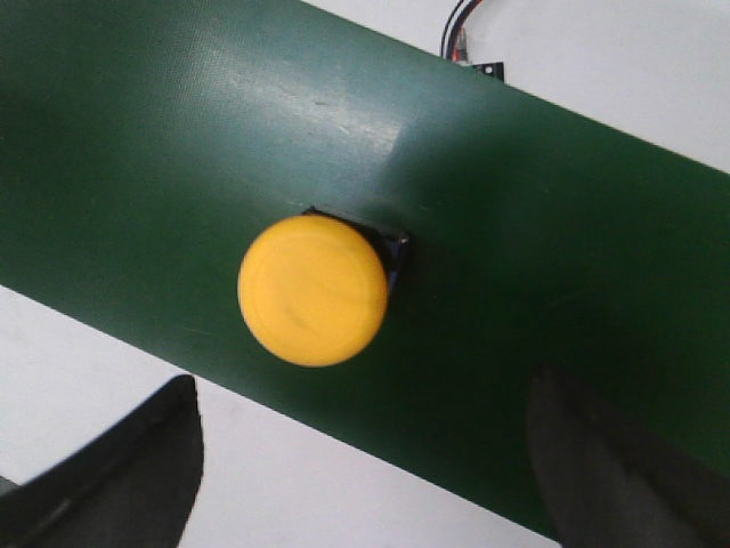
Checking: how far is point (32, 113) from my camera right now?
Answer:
I'd say 21.9 cm.
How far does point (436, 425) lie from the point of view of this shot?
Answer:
Point (436, 425) sits about 21.5 cm away.
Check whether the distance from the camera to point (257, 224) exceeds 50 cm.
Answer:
no
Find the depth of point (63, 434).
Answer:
The camera is 31.7 cm from point (63, 434).
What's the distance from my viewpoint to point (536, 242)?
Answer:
Point (536, 242) sits about 20.0 cm away.
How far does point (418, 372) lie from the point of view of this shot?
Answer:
Depth: 21.3 cm.
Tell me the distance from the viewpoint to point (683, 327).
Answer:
19.8 cm from the camera.
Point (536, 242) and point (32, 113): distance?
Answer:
Approximately 19.7 cm.
